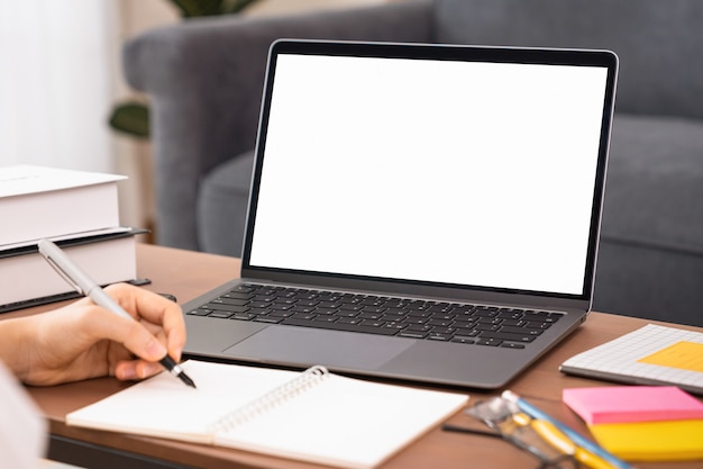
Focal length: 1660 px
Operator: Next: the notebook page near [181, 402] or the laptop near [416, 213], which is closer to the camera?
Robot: The notebook page.
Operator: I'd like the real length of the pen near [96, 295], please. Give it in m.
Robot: About 0.148 metres.
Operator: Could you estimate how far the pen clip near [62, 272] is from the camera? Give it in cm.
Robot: About 118.1 centimetres.
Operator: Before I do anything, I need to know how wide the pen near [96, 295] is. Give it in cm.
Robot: About 1.0 centimetres.
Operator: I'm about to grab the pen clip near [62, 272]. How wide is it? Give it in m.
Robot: About 0.005 metres.
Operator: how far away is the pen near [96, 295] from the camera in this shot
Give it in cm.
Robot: About 112.0 centimetres.
